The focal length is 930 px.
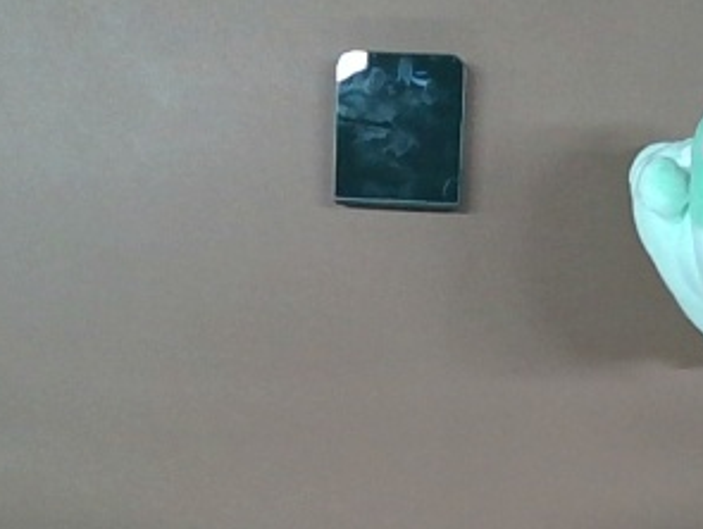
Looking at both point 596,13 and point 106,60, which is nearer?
point 596,13

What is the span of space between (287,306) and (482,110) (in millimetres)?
161

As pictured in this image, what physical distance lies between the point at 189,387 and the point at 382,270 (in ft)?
0.453

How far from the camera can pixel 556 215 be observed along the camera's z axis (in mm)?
528

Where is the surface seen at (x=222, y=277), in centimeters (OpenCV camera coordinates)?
(-7.5, 0.9, 56.1)

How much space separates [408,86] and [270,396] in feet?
0.653

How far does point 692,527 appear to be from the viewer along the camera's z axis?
526 mm

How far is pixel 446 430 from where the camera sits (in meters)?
0.545

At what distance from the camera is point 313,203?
55.0 cm

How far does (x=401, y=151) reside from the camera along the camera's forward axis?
1.754 ft

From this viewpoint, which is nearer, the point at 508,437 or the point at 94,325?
the point at 508,437

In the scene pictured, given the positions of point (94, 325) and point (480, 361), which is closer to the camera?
point (480, 361)

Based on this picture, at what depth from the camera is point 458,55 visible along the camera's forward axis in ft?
1.746

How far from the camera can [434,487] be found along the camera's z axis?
54.9 centimetres

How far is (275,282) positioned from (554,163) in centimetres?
17.7

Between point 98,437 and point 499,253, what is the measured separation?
0.886 ft

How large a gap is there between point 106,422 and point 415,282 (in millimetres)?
210

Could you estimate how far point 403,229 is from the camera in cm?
54.3

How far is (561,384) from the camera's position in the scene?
20.99 inches

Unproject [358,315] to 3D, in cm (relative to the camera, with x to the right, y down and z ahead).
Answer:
(0.5, 3.1, 55.0)

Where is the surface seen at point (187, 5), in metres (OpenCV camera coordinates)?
(-0.092, -0.146, 0.554)
